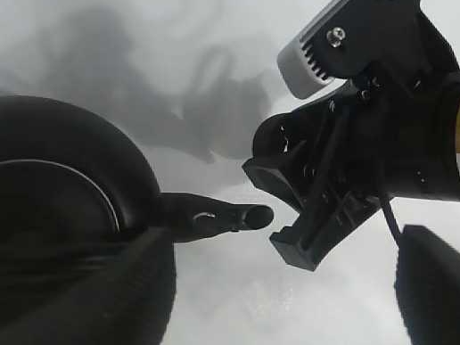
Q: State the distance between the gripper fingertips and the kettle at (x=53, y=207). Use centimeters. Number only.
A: 13
